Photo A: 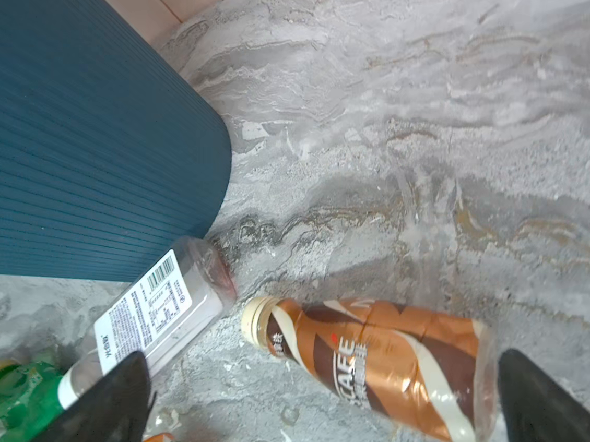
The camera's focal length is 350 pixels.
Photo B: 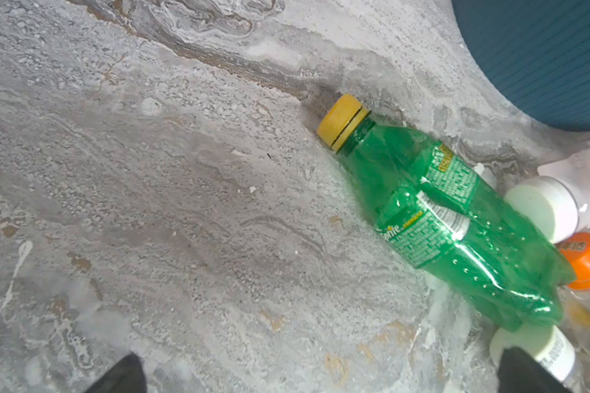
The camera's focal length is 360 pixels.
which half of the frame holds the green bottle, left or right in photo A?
left

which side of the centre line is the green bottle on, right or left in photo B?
right

